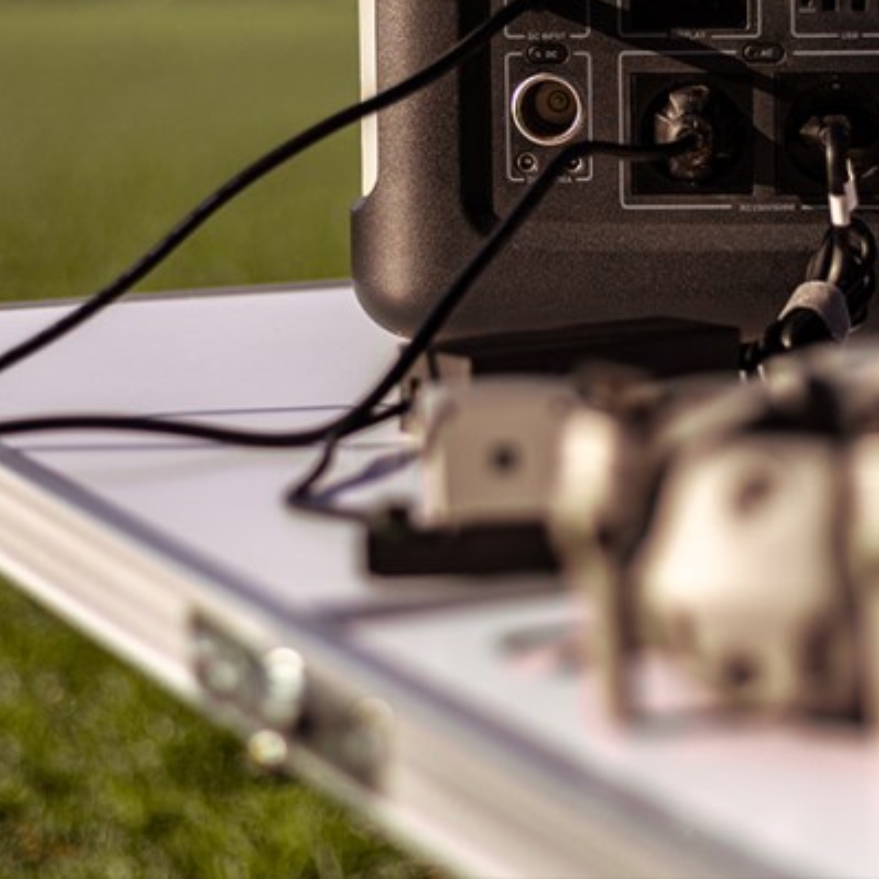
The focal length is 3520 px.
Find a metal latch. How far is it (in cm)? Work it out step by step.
Location: (287, 703)
Edge pixels: (192, 646), (384, 765)
Apparent size = sqrt((384 - 192)^2 + (765 - 646)^2) = 226 px
Real size: about 7.0 cm
Distance from the camera = focal length * real size / apparent size = 3520 * 7.0 / 226 = 109.0 cm
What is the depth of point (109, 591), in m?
1.202
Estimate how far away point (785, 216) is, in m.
1.536
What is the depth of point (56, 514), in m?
1.236
